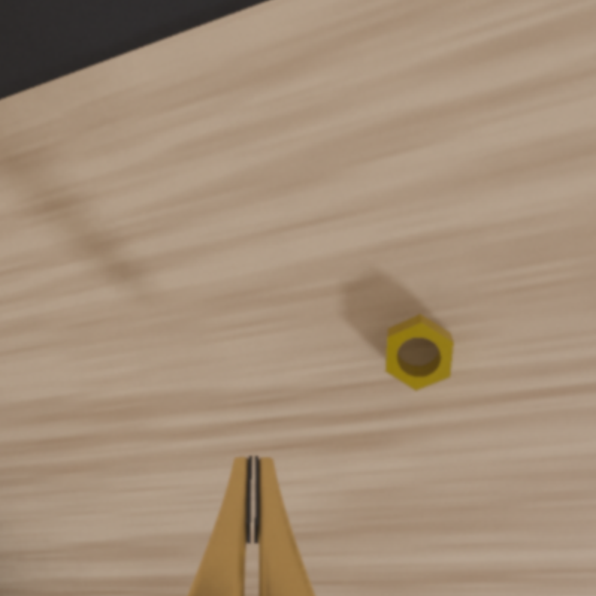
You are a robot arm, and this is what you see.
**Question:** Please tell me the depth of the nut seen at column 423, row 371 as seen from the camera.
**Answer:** I'd say 138 millimeters.

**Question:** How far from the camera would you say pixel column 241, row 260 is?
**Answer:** 145 millimeters.

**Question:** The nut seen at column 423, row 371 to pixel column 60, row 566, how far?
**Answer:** I get 154 millimeters.

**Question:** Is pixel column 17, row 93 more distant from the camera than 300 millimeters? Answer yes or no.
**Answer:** no

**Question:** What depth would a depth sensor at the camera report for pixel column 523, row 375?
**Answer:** About 139 millimeters from the camera.

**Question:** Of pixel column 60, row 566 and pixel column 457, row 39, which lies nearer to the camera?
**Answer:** Pixel column 457, row 39.

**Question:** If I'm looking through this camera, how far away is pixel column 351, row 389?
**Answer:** 148 millimeters from the camera.

